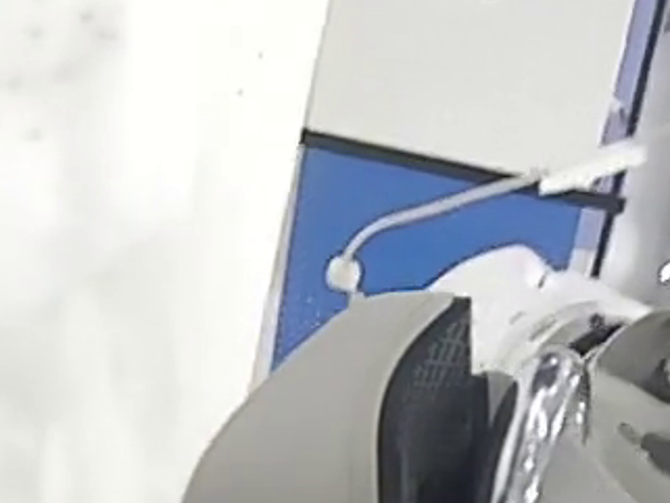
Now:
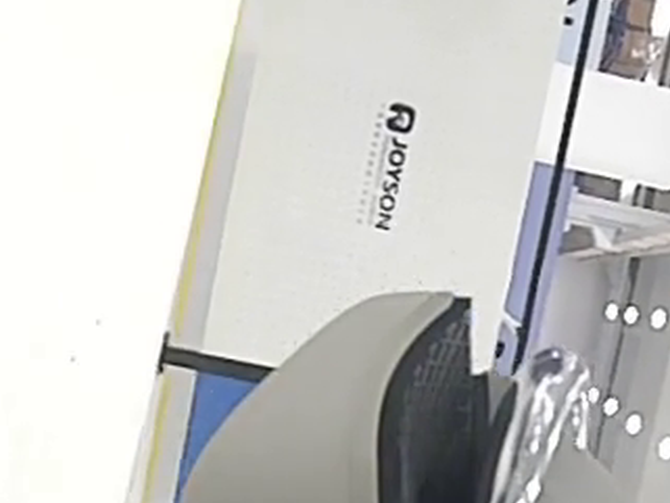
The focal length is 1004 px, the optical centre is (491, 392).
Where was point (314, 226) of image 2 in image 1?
out of view
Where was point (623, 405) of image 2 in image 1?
out of view
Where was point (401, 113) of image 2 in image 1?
out of view
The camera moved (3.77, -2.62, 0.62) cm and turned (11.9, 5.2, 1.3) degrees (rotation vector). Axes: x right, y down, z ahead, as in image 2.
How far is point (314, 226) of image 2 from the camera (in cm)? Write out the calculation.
Match in image 1: out of view, so can't triangulate
Estimated depth ≈ 309.6 cm
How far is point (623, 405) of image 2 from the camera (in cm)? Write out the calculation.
Match in image 1: out of view, so can't triangulate
Estimated depth ≈ 1086.5 cm
